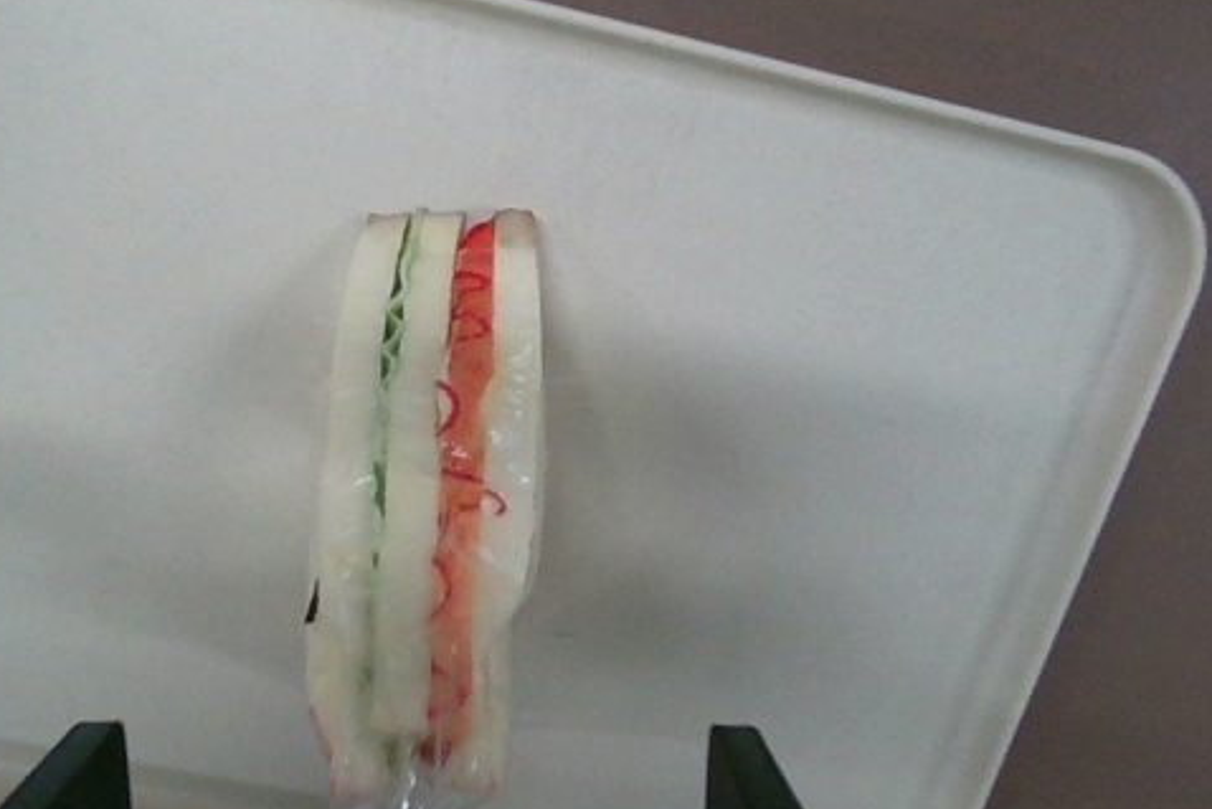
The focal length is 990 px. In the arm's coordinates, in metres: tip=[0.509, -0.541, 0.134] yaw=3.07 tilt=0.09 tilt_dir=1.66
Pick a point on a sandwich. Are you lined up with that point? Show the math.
Sandwich: at (429, 513)
Going straight down, the gripper lands at: (436, 618)
Error right in the image ≈ -0.001 m
Error up in the image ≈ 0.019 m
Image right, in the arm's axes = (cos(yaw), sin(yaw)) = (cos(3.07), sin(3.07)) = (-0.997, 0.072)
Image up, in the arm's axes = (-sin(yaw), cos(yaw)) = (-0.072, -0.997)
Move = error right × image right + error up × image up = -0.001 × (-0.997, 0.072) + 0.019 × (-0.072, -0.997) = (0.000, -0.019) m
New position = tip + move = (0.509, -0.541) + (0.000, -0.019) = (0.509, -0.560) m
Distance to move = √(0.000² + (-0.019)²) = 0.019 m
Lined up (within 0.02 m)? 0.019 < 0.02, so yes
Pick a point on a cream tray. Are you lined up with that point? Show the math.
Cream tray: at (822, 310)
Going straight down, the gripper lands at: (436, 618)
Error right in the image ≈ 0.106 m
Error up in the image ≈ 0.053 m
Image right, in the arm's axes = (cos(yaw), sin(yaw)) = (cos(3.07), sin(3.07)) = (-0.997, 0.072)
Image up, in the arm's axes = (-sin(yaw), cos(yaw)) = (-0.072, -0.997)
Move = error right × image right + error up × image up = 0.106 × (-0.997, 0.072) + 0.053 × (-0.072, -0.997) = (-0.109, -0.045) m
New position = tip + move = (0.509, -0.541) + (-0.109, -0.045) = (0.400, -0.586) m
Distance to move = √((-0.109)² + (-0.045)²) = 0.118 m
Lined up (within 0.02 m)? 0.118 ≥ 0.02, so no
